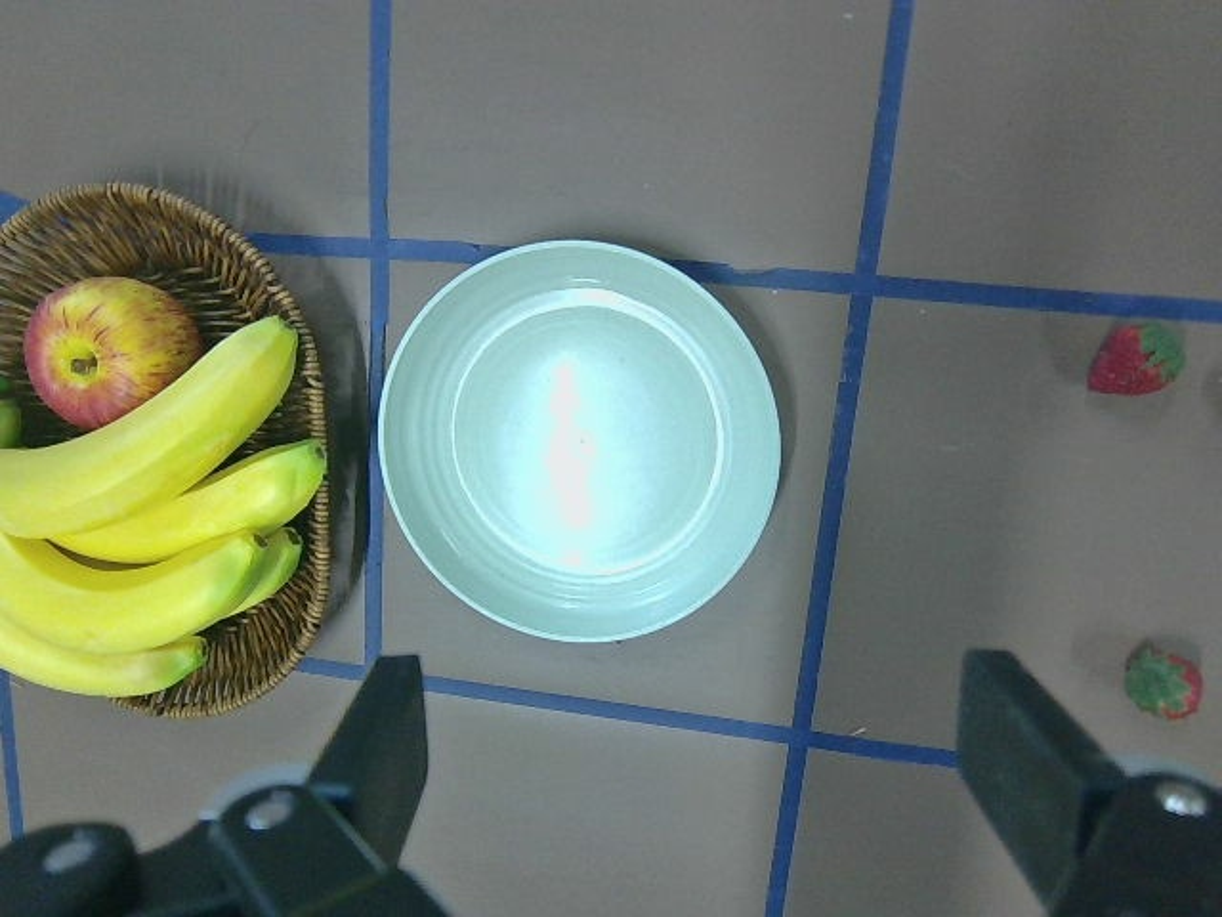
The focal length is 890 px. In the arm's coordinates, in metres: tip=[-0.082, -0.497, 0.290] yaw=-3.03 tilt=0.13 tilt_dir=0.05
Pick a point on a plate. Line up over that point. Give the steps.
Plate: at (579, 430)
Going straight down, the gripper lands at: (737, 424)
Error right in the picture ≈ -0.078 m
Error up in the picture ≈ -0.005 m
Picture right, in the arm's axes = (cos(yaw), sin(yaw)) = (cos(-3.03), sin(-3.03)) = (-0.994, -0.111)
Picture up, in the arm's axes = (-sin(yaw), cos(yaw)) = (0.111, -0.994)
Move = error right · picture right + error up · picture up = -0.078 · (-0.994, -0.111) + (-0.005) · (0.111, -0.994) = (0.077, 0.014) m
Target = tip + move = (-0.082, -0.497) + (0.077, 0.014) = (-0.005, -0.483) m
Distance to move = √(0.077² + 0.014²) = 0.078 m
Lined up already (within 0.02 m)? 0.078 ≥ 0.02, so no
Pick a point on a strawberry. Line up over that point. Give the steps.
Strawberry: at (1138, 358)
Going straight down, the gripper lands at: (737, 424)
Error right in the picture ≈ 0.169 m
Error up in the picture ≈ 0.031 m
Picture right, in the arm's axes = (cos(yaw), sin(yaw)) = (cos(-3.03), sin(-3.03)) = (-0.994, -0.111)
Picture up, in the arm's axes = (-sin(yaw), cos(yaw)) = (0.111, -0.994)
Move = error right · picture right + error up · picture up = 0.169 · (-0.994, -0.111) + 0.031 · (0.111, -0.994) = (-0.165, -0.050) m
Target = tip + move = (-0.082, -0.497) + (-0.165, -0.050) = (-0.247, -0.547) m
Distance to move = √((-0.165)² + (-0.050)²) = 0.172 m
Lined up already (within 0.02 m)? 0.172 ≥ 0.02, so no
